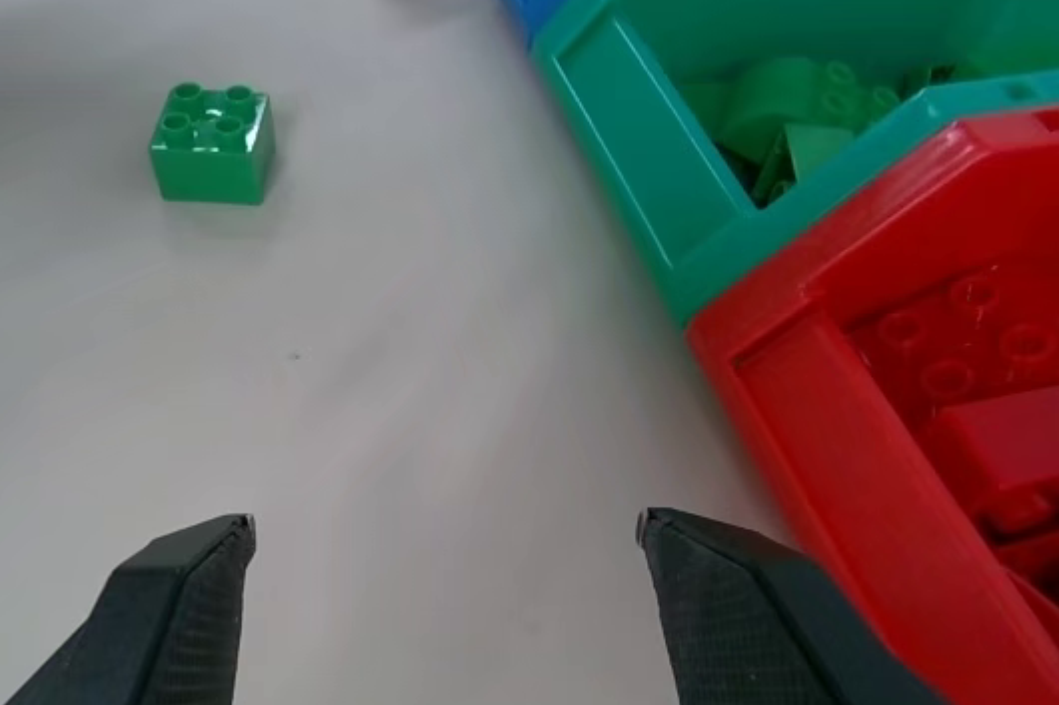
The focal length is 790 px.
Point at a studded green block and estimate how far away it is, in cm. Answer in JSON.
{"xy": [212, 148], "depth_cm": 23.7}
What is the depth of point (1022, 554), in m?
0.147
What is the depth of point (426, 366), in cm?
21.9
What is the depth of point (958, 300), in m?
0.173
